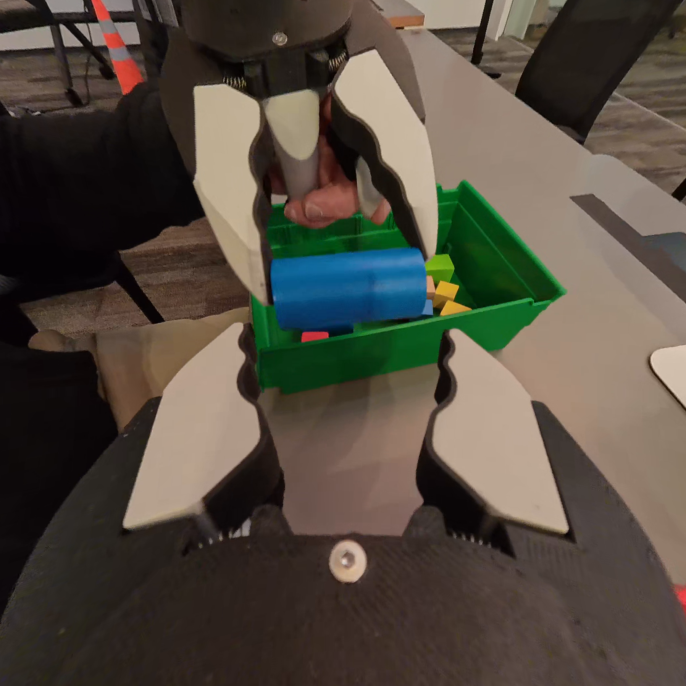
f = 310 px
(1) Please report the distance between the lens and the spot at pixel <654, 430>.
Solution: about 12.0 inches
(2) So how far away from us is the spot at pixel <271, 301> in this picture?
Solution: about 5.0 inches
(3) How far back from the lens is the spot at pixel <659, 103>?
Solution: about 104.6 inches
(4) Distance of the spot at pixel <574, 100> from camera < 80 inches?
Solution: yep
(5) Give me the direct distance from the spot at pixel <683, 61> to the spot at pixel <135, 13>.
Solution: about 203.7 inches
